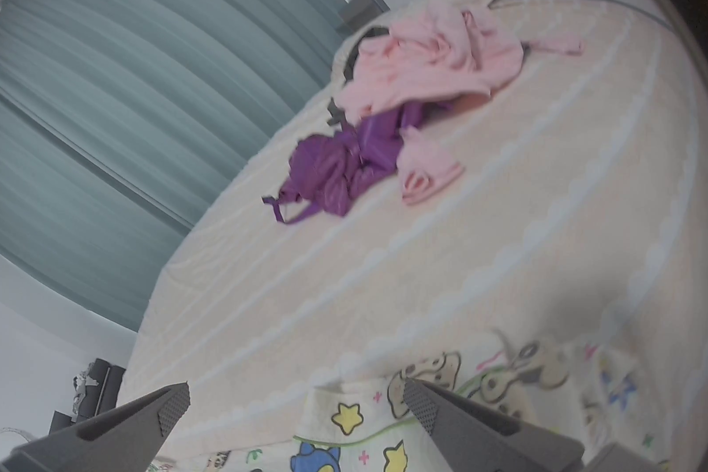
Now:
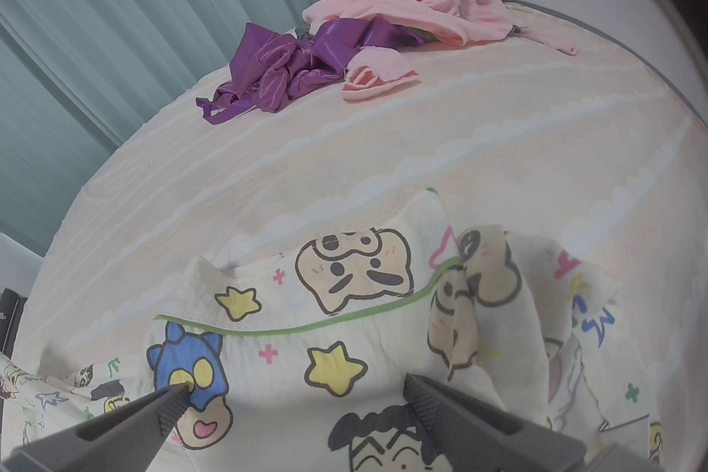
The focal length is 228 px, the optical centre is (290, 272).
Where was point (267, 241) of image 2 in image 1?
[372, 359]
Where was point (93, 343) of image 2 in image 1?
[225, 432]
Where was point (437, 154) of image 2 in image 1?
[494, 263]
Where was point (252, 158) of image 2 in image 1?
[337, 272]
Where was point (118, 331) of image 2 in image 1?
[251, 425]
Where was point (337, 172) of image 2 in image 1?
[415, 292]
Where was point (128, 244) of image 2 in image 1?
[240, 346]
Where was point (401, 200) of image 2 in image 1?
[470, 319]
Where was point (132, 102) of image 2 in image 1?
[193, 188]
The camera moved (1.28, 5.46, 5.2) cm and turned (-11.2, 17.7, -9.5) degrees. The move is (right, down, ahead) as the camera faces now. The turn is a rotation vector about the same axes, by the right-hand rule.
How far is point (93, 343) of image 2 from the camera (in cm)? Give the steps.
In image 1: (225, 432)
Lens distortion: too large to triangulate
Depth by eye ≈ 16.5 cm
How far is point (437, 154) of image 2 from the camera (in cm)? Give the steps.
In image 1: (494, 263)
Lens distortion: too large to triangulate
Depth by eye ≈ 11.0 cm
